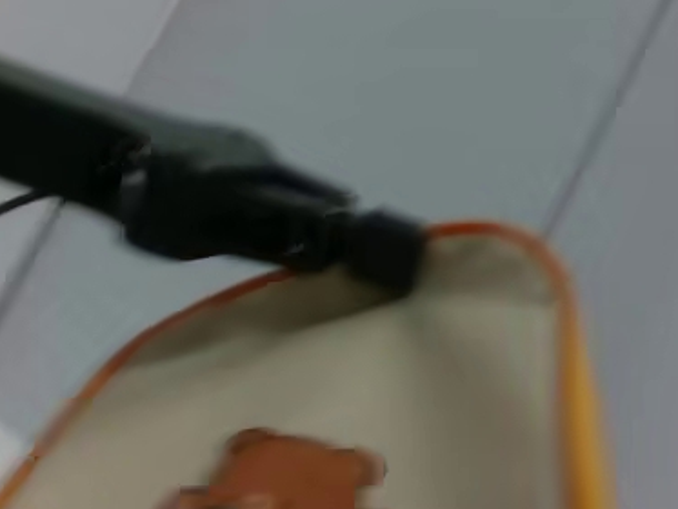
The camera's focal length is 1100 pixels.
Query: For this image, determine the depth of point 411,69. Measure in mm. Tell me briefly.
Result: The z-distance from the camera to point 411,69 is 774mm.
Query: For this image, determine the depth of point 618,124. Measure in mm. Tell me briefly.
Result: The z-distance from the camera to point 618,124 is 669mm.
Query: For this image, determine the depth of point 617,260. Measure in mm. Tell me briefly.
Result: The z-distance from the camera to point 617,260 is 639mm.
Query: For this image, determine the depth of point 582,42. Measure in mm. Tell me briefly.
Result: The z-distance from the camera to point 582,42 is 705mm.
